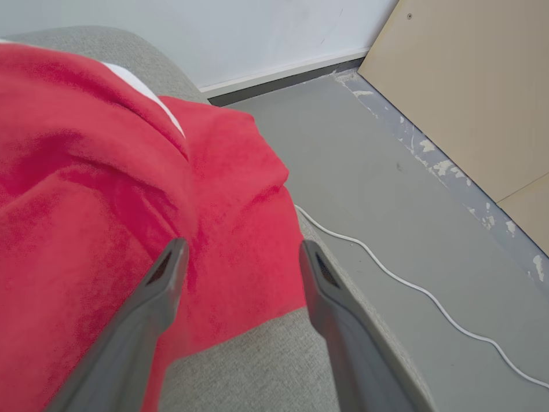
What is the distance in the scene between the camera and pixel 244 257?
0.598 ft

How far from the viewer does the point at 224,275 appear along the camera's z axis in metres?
0.171

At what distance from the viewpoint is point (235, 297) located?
168 mm

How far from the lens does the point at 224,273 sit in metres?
0.171

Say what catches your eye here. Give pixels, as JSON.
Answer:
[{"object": "grey floor", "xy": [397, 189]}, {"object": "white cable", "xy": [442, 310]}, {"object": "garment", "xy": [21, 189]}, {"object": "white wall", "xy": [223, 33]}, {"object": "tan wooden panel", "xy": [501, 85]}]

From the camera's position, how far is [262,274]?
0.182 metres

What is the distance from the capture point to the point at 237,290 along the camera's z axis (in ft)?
0.560

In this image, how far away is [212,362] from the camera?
158 mm

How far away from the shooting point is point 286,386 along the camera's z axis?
168 millimetres
